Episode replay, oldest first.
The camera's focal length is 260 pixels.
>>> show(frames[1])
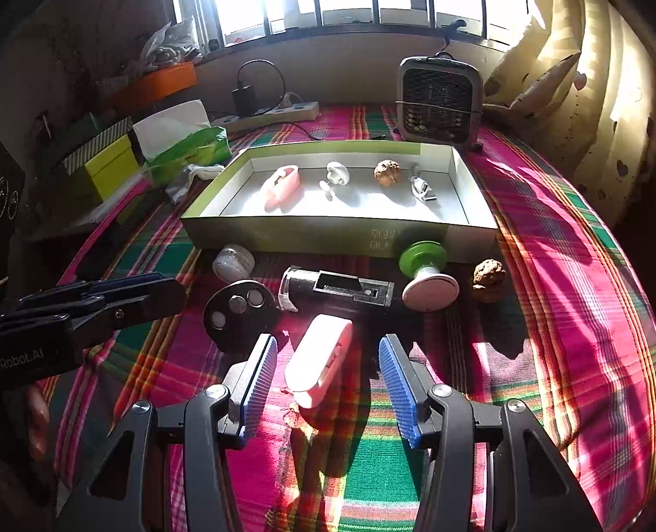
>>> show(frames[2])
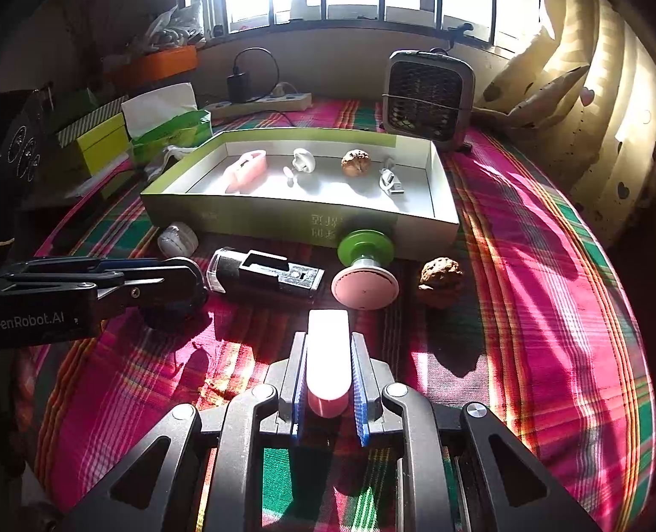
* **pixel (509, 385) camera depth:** 10.4 cm
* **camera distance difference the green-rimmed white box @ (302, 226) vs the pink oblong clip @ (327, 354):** 6.2 cm
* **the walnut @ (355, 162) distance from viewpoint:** 22.4 cm
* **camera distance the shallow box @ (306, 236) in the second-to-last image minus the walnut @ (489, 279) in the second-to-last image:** 4.6 cm
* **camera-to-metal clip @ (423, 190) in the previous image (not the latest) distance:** 22.5 cm
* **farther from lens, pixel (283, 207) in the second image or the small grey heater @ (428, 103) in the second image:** The small grey heater @ (428, 103) in the second image
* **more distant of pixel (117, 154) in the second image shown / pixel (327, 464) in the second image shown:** Pixel (117, 154) in the second image shown
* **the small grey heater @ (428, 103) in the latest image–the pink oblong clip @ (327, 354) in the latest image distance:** 30.8 cm
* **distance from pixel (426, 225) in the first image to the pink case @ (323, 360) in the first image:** 10.2 cm
